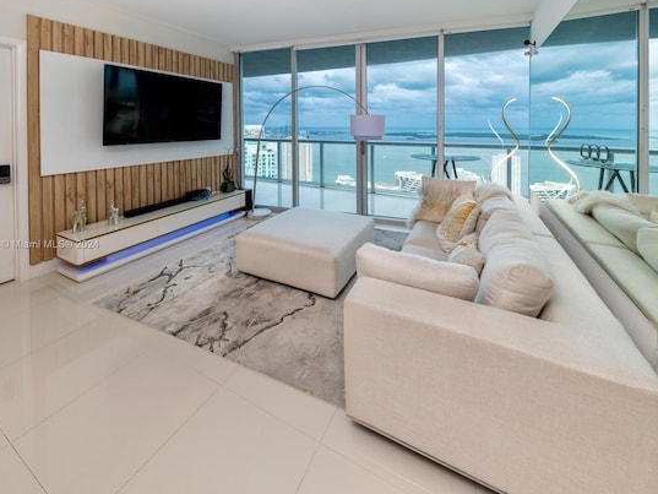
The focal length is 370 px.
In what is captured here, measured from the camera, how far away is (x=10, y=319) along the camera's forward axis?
270cm

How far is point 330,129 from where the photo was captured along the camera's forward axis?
5710 mm

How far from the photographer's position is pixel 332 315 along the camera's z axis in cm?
274

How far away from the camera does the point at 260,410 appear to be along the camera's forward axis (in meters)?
1.82

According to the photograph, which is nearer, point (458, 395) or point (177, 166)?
point (458, 395)

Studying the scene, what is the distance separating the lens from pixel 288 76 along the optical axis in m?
5.52

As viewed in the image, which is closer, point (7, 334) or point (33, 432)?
point (33, 432)

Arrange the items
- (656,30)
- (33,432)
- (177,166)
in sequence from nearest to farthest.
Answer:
(656,30)
(33,432)
(177,166)

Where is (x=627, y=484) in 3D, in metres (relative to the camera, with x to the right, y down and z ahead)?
(0.88, 0.70, 1.09)

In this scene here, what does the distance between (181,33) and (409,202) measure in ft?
12.5

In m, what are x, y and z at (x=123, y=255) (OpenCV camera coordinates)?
(-2.08, 0.09, 3.81)

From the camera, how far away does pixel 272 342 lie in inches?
94.4

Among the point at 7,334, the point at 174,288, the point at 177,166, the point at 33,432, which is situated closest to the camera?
the point at 33,432

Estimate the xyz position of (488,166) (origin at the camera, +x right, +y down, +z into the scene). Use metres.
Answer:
(2.17, -1.10, 5.06)

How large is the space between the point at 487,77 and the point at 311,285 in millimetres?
3515

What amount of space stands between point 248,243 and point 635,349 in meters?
2.78

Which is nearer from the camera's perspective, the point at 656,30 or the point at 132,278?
the point at 656,30

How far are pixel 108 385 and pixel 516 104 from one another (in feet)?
15.7

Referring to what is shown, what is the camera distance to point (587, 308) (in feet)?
4.63

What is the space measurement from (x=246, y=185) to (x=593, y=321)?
5.81 m

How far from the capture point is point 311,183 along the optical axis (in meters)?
6.24

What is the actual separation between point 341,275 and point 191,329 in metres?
1.18

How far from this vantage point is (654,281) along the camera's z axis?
1325 mm
